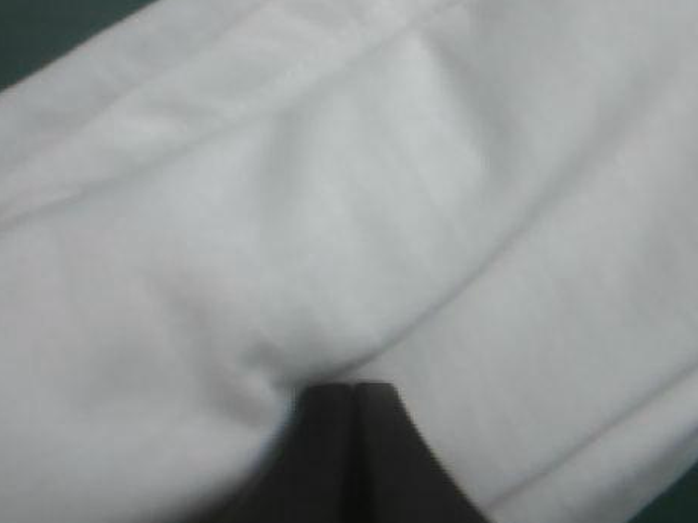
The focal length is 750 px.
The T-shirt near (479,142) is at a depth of 0.123 m.
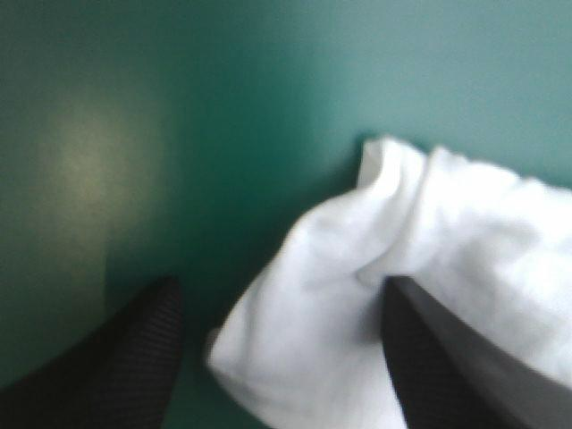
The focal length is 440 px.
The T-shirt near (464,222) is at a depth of 0.116 m.
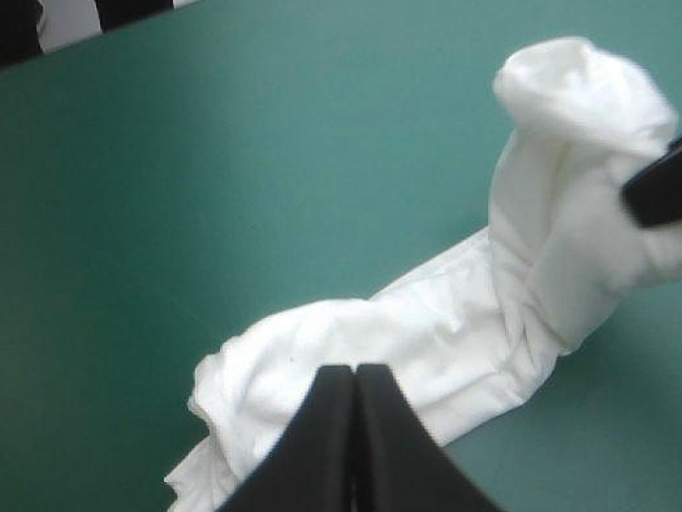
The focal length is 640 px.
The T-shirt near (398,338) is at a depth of 0.430 m.
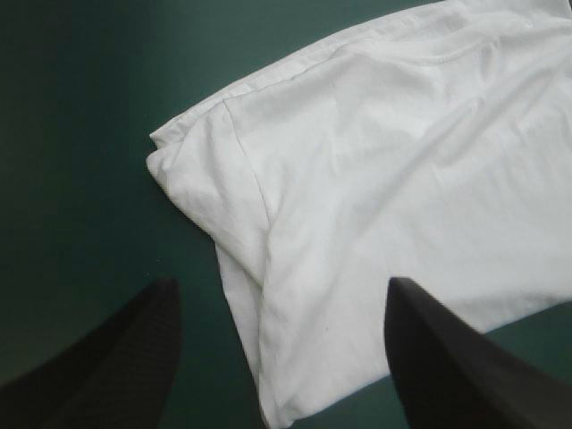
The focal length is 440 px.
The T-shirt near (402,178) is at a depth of 0.396 m.
